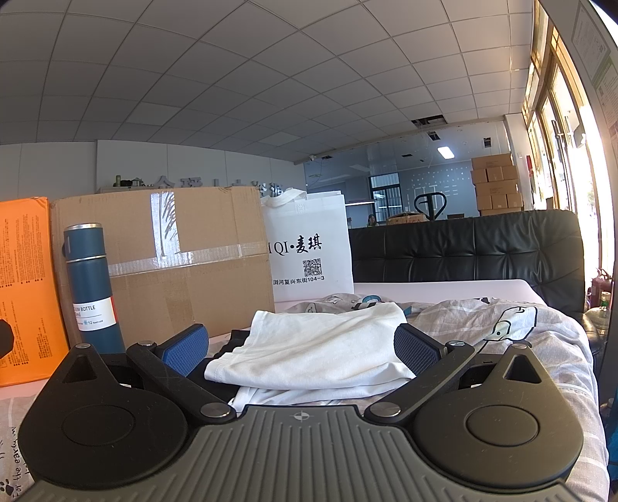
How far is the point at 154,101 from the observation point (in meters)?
2.682

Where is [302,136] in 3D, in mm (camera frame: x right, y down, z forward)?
(68, -2106, 4764)

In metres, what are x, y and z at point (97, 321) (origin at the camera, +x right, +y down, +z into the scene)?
(-0.275, 0.087, 0.319)

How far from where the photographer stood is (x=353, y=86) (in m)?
3.067

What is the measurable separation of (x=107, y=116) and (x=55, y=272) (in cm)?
346.3

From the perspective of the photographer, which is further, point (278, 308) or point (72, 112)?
point (72, 112)

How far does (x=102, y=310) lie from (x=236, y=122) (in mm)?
4065

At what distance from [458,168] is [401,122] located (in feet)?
7.144

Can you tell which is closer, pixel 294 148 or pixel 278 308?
pixel 278 308

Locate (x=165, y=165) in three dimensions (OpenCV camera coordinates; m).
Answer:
(-2.065, -1.424, 3.974)

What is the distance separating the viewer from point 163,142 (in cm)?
393.2

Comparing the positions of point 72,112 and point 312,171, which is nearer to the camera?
point 72,112

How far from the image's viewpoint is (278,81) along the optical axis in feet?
9.282

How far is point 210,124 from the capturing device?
3703 millimetres

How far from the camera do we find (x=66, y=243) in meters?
0.302

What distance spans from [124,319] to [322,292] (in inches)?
18.59

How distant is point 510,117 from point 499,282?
186.85 inches

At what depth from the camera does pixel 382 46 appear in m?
2.188

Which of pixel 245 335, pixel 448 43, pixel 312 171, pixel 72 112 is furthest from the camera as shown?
pixel 312 171

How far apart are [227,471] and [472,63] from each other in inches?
147.22

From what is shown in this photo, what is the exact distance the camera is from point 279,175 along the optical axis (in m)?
5.852

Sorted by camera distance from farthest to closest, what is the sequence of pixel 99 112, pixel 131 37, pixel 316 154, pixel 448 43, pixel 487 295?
pixel 316 154, pixel 99 112, pixel 448 43, pixel 131 37, pixel 487 295

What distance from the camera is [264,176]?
553.0 cm
